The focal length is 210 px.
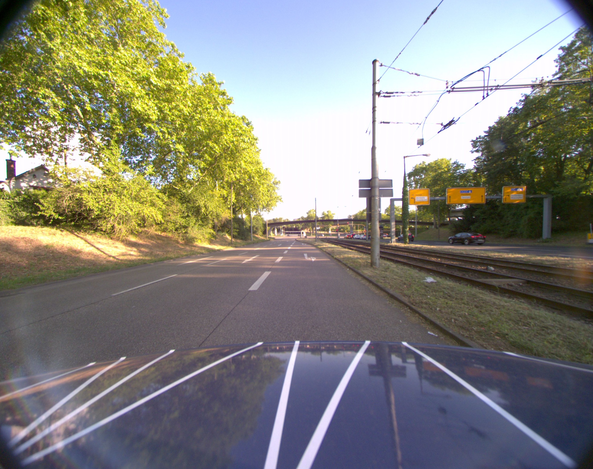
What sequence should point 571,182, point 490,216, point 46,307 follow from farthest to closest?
point 490,216 > point 571,182 > point 46,307

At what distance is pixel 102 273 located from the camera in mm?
9804

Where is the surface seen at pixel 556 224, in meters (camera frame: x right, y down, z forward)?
(32.43, -1.51, 26.10)

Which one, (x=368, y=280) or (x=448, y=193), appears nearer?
(x=368, y=280)

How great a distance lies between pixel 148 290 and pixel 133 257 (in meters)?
9.94

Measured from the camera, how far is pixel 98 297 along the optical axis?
628 cm

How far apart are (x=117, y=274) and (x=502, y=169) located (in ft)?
158

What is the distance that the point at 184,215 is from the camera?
24369mm

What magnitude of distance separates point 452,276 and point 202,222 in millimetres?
28665

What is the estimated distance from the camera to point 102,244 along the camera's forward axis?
47.5 feet

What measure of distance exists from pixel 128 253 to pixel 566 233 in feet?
151

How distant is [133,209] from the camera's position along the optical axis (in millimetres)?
15247

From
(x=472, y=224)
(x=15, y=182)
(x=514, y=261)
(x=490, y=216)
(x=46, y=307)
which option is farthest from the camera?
(x=472, y=224)

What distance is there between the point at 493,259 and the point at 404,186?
532 inches

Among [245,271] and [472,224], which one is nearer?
[245,271]

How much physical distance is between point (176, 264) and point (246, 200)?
31.8m

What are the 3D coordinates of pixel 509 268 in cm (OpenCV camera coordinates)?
(955, 142, 938)

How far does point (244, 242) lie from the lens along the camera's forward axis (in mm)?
40831

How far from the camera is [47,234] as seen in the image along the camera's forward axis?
1281 centimetres

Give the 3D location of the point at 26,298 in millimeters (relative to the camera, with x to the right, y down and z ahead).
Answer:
(-8392, 1890, 6453)

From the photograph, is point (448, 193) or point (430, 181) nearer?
point (448, 193)

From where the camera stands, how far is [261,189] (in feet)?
136

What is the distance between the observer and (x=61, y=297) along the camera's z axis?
6.36 meters
